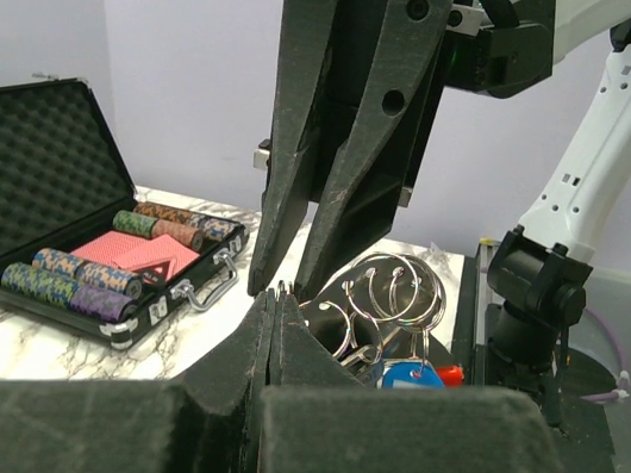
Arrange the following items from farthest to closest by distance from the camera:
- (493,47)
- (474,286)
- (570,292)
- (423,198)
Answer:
(423,198) > (474,286) > (570,292) > (493,47)

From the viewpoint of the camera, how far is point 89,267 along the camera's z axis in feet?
1.816

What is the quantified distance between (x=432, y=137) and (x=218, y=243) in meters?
0.385

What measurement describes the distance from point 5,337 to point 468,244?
699 mm

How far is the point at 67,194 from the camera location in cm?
67.1

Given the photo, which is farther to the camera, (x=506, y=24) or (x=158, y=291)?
(x=158, y=291)

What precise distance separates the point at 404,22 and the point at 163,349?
0.439 metres

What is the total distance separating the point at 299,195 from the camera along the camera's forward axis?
187 mm

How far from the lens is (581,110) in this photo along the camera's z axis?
689mm

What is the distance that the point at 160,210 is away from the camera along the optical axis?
0.727m

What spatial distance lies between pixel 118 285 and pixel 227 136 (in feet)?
1.402

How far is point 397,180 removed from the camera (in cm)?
19.8

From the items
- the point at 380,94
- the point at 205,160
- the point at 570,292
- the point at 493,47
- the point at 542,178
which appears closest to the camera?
the point at 380,94

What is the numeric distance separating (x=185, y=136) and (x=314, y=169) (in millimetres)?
770

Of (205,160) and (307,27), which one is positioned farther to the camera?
(205,160)

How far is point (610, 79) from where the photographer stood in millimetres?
433

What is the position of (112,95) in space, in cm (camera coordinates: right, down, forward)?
(-40.6, -28.1, 91.8)

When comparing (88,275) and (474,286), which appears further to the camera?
(474,286)

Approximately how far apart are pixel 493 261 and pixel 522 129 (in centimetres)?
31.8

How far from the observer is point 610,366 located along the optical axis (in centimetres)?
54.2

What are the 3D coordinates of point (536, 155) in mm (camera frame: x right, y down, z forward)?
(340, -125, 732)

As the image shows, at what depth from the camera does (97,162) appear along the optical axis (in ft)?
2.369

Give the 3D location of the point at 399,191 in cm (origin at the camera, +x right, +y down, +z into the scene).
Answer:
(3.6, -1.9, 20.3)
